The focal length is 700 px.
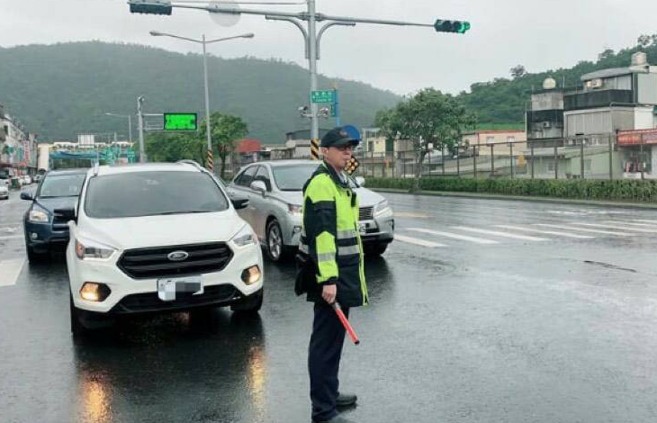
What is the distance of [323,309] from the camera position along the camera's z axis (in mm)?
4552

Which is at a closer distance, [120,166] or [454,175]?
[120,166]

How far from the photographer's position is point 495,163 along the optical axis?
3795cm

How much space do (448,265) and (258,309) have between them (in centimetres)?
446

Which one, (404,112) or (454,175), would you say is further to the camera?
(404,112)

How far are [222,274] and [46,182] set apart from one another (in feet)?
30.0

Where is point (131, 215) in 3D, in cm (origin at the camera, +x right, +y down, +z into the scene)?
(-212, 4, 749)

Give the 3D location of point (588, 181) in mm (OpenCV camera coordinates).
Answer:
(10794, -1253, 29037)

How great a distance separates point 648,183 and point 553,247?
49.5 ft

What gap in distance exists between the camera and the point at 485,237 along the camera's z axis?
15093 mm

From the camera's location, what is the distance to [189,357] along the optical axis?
6177mm

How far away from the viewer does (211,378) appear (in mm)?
5562

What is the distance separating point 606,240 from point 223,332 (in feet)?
31.9

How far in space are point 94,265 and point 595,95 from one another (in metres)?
61.2

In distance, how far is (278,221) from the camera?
11822 mm

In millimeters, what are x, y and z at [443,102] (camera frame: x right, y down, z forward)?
(10198, -9720, 62025)

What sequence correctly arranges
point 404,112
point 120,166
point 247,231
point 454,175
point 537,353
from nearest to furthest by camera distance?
point 537,353 < point 247,231 < point 120,166 < point 454,175 < point 404,112

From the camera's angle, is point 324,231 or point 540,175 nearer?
point 324,231

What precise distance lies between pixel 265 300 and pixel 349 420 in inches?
169

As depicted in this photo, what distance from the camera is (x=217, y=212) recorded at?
766 centimetres

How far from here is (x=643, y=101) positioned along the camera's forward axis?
64.1m

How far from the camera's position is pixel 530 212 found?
73.9ft

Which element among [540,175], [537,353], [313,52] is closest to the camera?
[537,353]
